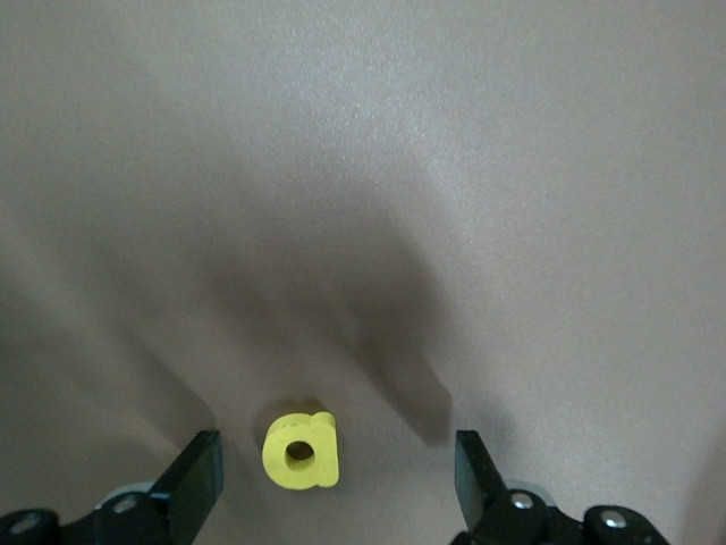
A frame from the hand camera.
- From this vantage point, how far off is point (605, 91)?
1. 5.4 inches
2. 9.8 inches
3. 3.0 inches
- 1
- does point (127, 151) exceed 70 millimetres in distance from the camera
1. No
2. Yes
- 2
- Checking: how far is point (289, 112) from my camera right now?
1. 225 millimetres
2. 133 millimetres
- 2
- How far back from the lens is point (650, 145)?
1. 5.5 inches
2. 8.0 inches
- 1
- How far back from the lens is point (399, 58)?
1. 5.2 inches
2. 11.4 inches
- 1
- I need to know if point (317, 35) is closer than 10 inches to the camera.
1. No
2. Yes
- 2
